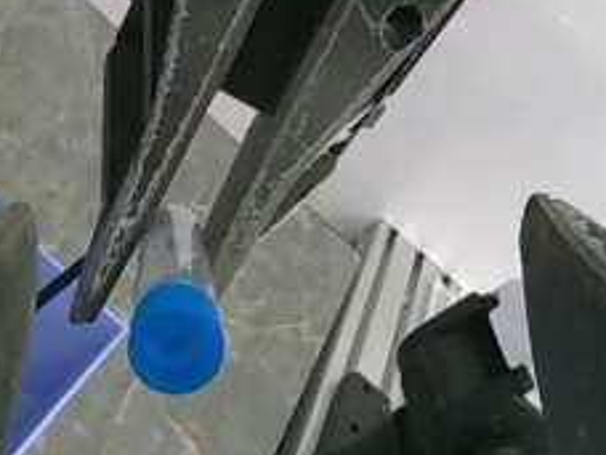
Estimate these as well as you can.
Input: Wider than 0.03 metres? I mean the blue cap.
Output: No
